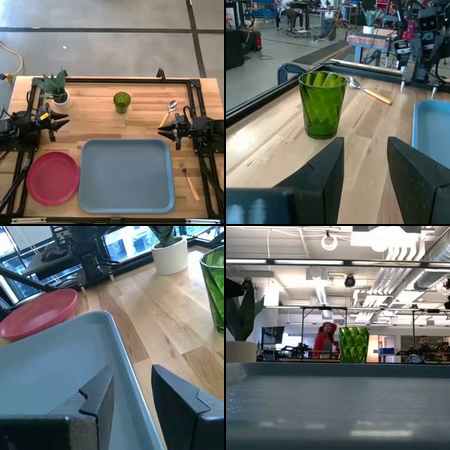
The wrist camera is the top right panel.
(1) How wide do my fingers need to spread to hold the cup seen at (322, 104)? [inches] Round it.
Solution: 3 inches.
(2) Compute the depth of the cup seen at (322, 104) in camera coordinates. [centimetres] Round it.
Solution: 37 centimetres.
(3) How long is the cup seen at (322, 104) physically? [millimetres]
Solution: 136 millimetres.
